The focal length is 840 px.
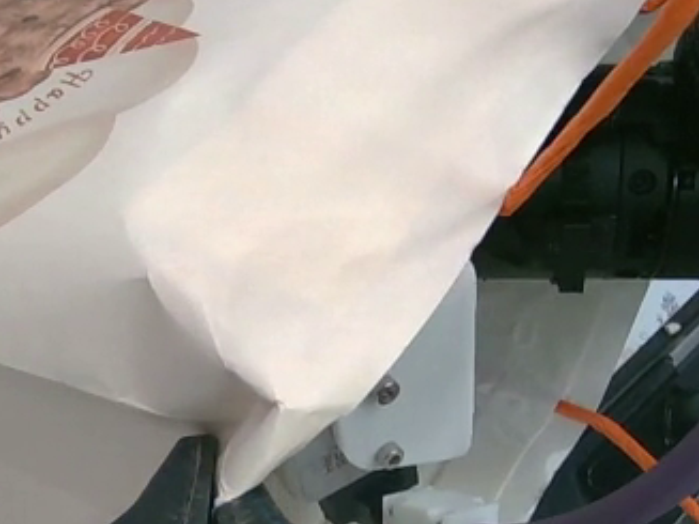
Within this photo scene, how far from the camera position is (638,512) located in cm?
15.3

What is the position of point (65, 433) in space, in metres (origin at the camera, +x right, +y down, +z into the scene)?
(-0.050, 0.030, 0.140)

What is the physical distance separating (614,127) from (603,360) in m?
0.078

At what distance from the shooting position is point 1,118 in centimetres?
16.5

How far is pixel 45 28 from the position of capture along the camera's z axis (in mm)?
189

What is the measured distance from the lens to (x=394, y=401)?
0.161 m

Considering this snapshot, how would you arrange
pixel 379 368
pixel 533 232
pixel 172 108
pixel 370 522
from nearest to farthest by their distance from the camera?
pixel 379 368 → pixel 172 108 → pixel 370 522 → pixel 533 232

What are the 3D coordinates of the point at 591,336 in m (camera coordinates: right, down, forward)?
(0.070, 0.023, 0.259)

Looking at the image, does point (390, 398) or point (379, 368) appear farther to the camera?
point (390, 398)

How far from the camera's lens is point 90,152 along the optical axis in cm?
14.6

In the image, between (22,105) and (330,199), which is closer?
(330,199)

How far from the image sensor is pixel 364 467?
0.162m

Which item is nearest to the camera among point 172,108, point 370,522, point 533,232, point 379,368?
point 379,368

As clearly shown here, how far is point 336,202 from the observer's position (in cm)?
13.9

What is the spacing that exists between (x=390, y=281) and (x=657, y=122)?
0.103 m

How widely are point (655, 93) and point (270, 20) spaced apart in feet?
0.312

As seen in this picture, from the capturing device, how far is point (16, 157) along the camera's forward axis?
0.506 ft

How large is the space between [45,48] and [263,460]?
4.46 inches

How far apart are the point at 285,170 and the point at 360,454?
0.188 ft

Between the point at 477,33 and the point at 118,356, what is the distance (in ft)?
0.282

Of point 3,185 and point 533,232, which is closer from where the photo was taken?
point 3,185

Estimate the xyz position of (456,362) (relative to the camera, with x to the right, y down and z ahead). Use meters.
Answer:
(0.020, 0.020, 0.166)

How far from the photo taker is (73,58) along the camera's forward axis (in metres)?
0.174
